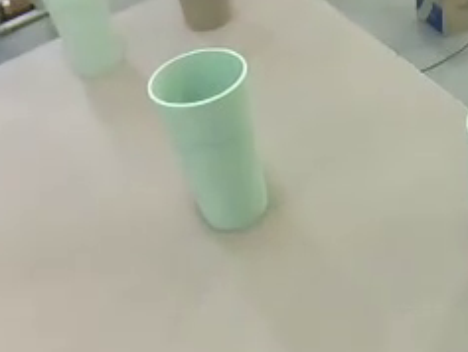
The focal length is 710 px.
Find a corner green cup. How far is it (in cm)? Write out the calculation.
Position in the image: (186, 80)
Opposite edges: (193, 52), (222, 230)
Size in pixels = √((222 - 193)² + (230 - 52)²) = 180 px
Physical size ≈ 17.3 cm
Distance from the camera = focal length · physical size / size in pixels = 710 · 17.3 / 180 = 68.2 cm
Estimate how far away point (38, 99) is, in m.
0.921
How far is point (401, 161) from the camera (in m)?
0.727
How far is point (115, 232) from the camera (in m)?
0.717
